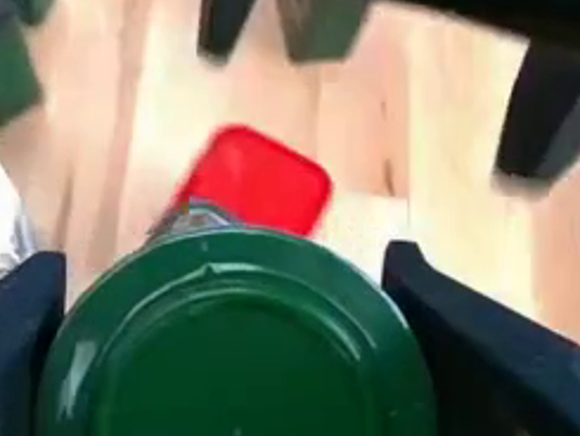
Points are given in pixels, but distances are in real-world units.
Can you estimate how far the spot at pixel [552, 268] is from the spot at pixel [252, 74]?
6.4 inches.

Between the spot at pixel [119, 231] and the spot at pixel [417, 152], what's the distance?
5.7 inches.

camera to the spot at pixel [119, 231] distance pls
13.4 inches.

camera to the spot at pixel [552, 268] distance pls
14.6 inches.

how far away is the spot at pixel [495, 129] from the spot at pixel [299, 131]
3.7 inches.

